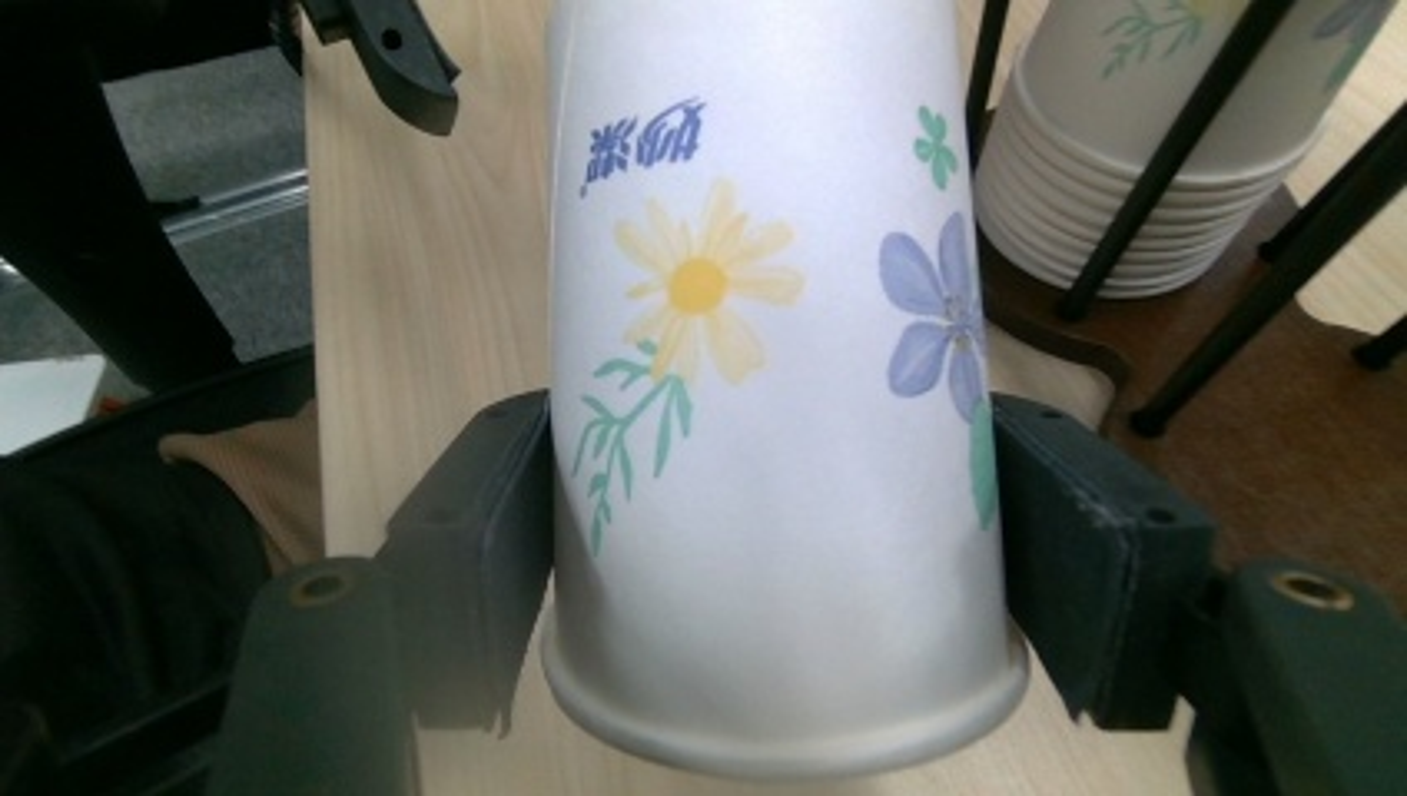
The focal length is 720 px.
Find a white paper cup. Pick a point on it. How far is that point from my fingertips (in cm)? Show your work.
Where the fingertips would meet: pixel (759, 439), depth ≈ 11.2 cm
White paper cup: pixel (784, 641), depth ≈ 6.0 cm
Forward = object depth - fingertip depth = 6.0 - 11.2 = -5.2 cm
Right of the fingertips ≈ -0.2 cm
Down from the fingertips ≈ 1.4 cm
Straight-line distance = √(forward² + right² + down²) = √((-5.2)² + (-0.2)² + 1.4²) = 5.4 cm
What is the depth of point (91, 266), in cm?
36.8
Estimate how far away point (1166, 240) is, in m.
0.181
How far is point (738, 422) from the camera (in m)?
0.061
